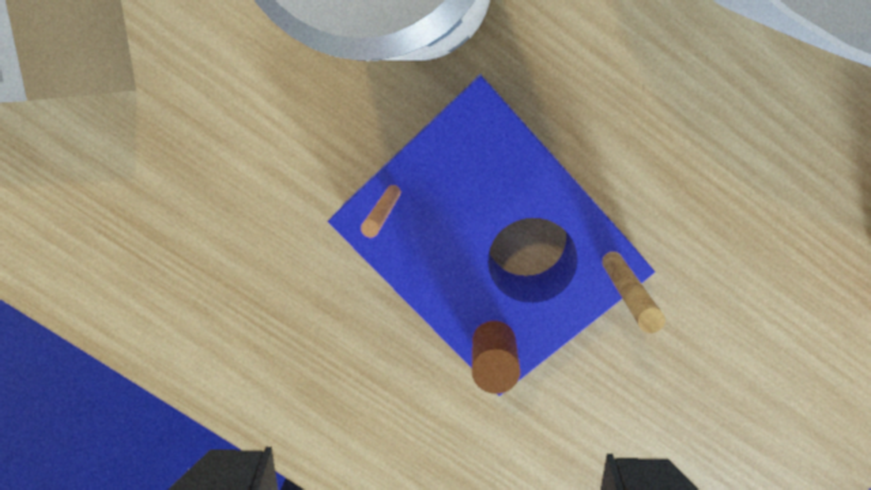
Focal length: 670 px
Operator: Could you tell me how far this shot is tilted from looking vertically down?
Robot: 16°
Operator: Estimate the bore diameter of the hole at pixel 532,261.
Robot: 0.032 m
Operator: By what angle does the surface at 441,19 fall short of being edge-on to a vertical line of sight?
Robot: 45°
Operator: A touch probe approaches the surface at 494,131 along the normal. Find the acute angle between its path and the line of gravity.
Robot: 0°
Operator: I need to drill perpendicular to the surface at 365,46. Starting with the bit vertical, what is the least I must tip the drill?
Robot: 45°
